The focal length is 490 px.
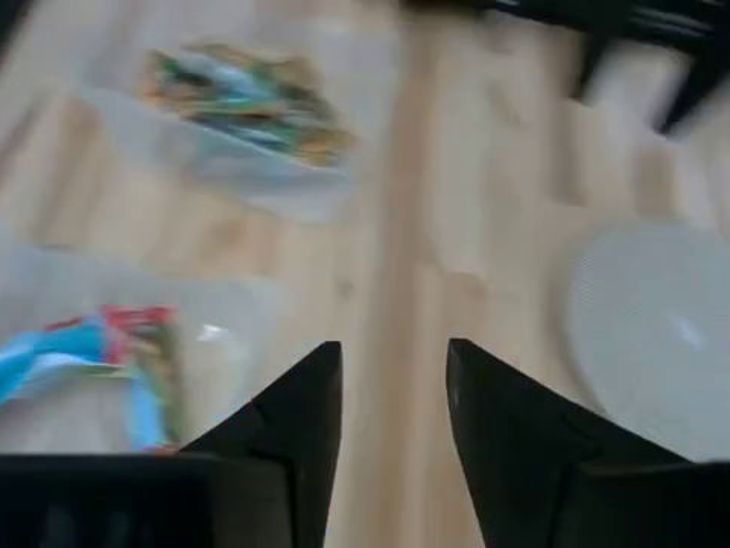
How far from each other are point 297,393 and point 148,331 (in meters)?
0.24

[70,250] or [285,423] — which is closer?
[285,423]

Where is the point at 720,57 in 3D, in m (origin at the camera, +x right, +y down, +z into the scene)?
(0.110, -0.067, 0.155)

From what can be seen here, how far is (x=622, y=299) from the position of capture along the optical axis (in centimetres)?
37.4

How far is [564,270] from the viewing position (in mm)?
384

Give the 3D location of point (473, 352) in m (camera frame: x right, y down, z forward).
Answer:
(0.021, 0.016, 0.098)

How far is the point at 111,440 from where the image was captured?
28.4cm

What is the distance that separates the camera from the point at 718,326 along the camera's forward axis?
14.88 inches

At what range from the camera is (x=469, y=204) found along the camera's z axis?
0.40m

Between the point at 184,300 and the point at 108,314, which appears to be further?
the point at 184,300

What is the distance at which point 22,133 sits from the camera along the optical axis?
0.36m

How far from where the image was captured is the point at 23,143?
1.158 feet

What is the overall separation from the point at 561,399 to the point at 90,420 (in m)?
0.29

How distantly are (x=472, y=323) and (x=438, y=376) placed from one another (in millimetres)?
48

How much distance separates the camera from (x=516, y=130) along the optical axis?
43.5 cm

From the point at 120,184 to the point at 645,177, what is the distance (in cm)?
43.3

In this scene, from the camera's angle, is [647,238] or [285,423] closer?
[285,423]
